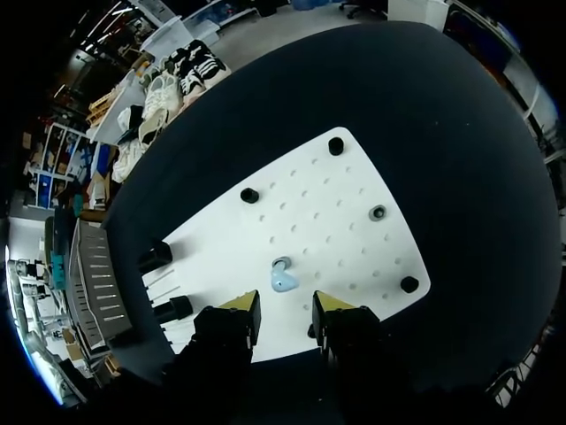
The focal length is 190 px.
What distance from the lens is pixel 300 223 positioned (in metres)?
0.14

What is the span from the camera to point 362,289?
127 millimetres

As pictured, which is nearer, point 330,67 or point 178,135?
point 330,67

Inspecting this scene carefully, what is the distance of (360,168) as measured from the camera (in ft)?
0.44

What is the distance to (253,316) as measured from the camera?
0.271 ft

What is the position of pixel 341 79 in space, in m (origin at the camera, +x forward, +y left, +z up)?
(0.151, -0.059, 0.154)

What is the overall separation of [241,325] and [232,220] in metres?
0.10

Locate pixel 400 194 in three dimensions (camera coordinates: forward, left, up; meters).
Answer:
(0.130, -0.091, 0.023)

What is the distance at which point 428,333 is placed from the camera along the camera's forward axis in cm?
11.0

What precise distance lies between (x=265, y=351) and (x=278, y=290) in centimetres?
8.4

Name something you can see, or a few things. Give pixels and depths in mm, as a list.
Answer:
- board (336,222): 136 mm

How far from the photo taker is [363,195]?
0.435 ft

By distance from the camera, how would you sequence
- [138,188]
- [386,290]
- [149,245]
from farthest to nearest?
1. [138,188]
2. [149,245]
3. [386,290]

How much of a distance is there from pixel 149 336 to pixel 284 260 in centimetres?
28.0

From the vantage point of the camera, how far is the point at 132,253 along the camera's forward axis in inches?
8.52

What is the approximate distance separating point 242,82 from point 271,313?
0.859 ft

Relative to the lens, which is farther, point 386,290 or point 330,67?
point 330,67

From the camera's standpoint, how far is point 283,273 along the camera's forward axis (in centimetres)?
11.7
